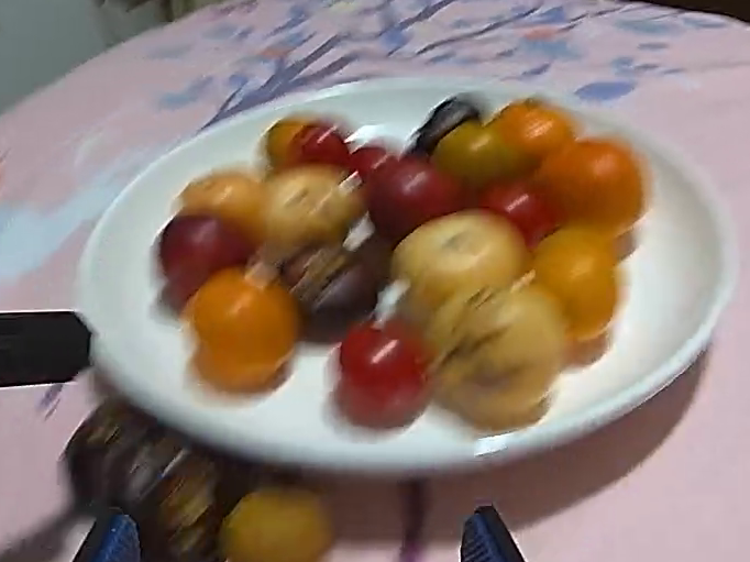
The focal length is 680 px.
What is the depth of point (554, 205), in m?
0.25
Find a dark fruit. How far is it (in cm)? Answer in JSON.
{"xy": [149, 480], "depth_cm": 17.9}
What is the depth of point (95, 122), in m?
0.45
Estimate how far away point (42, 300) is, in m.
0.31
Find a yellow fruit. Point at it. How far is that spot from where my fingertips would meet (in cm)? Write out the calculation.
Where the fingertips would meet: pixel (308, 536), depth ≈ 12.9 cm
Yellow fruit: pixel (279, 539), depth ≈ 17.2 cm
Ahead = object depth - fingertip depth = 17.2 - 12.9 = 4.3 cm
Right of the fingertips ≈ -0.7 cm
Down from the fingertips ≈ 1.3 cm
Distance = √(ahead² + right² + down²) = √(4.3² + (-0.7)² + 1.3²) = 4.5 cm
